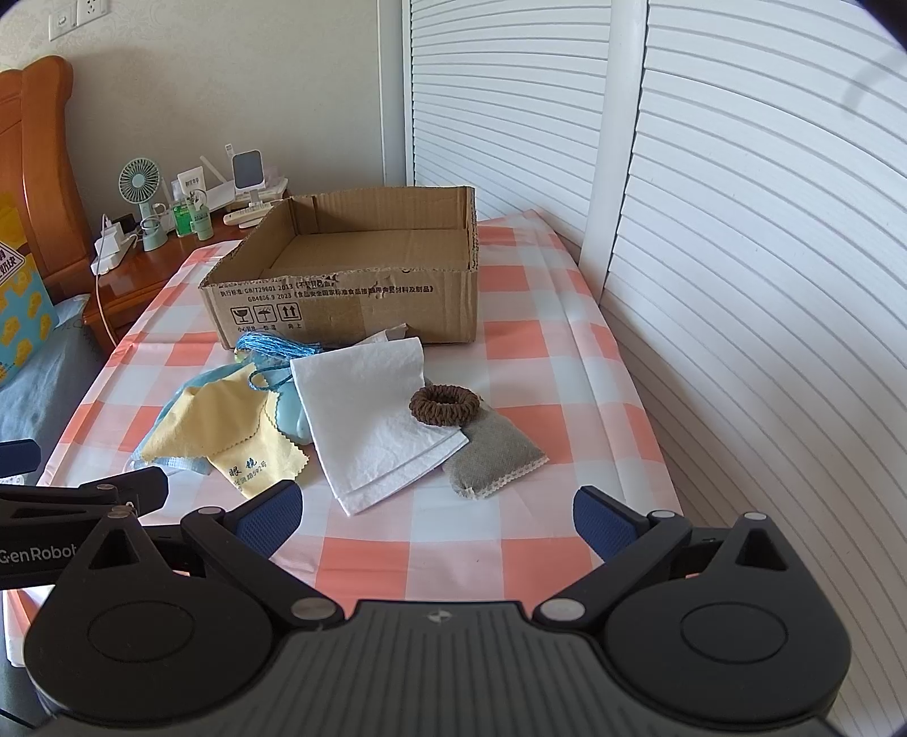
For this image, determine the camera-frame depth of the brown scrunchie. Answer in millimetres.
Approximately 287 millimetres.
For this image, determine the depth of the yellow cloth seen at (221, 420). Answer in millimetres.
Approximately 285 millimetres.
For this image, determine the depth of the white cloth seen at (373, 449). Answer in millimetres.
Approximately 283 millimetres.
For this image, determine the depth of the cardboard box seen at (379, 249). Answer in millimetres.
Approximately 496 millimetres.
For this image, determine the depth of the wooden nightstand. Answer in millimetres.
Approximately 618 millimetres.
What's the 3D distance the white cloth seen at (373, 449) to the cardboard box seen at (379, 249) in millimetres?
Approximately 302 millimetres.
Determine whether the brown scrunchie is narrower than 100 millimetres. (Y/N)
Y.
